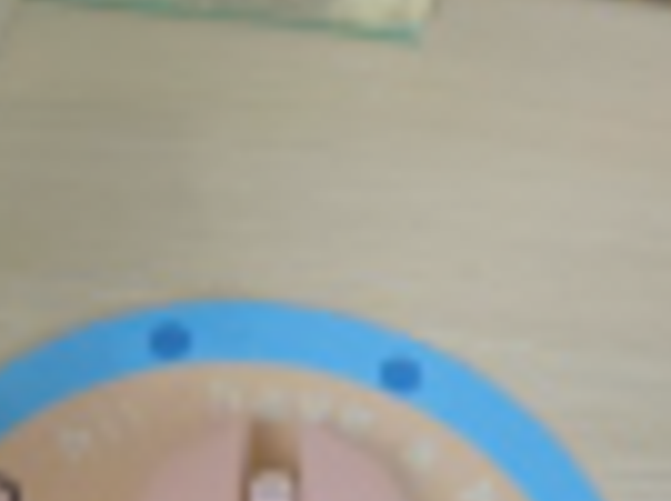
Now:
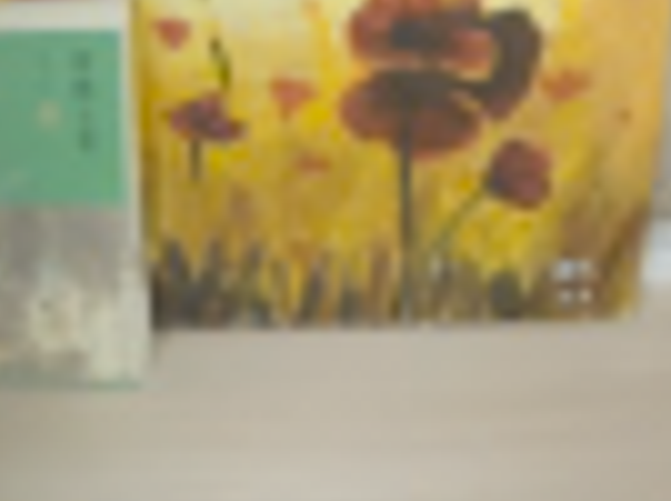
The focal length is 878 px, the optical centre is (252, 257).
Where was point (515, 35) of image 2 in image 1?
out of view
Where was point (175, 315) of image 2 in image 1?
out of view
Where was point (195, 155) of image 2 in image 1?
out of view
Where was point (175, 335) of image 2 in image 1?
out of view
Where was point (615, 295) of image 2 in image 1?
out of view
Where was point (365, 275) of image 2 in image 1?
out of view
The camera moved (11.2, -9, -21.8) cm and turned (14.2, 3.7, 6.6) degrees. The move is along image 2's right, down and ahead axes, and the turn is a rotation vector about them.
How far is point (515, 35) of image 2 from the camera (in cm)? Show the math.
In image 1: out of view, so can't triangulate
Estimated depth ~ 49.6 cm
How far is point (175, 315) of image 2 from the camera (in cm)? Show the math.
In image 1: out of view, so can't triangulate
Estimated depth ~ 59.6 cm
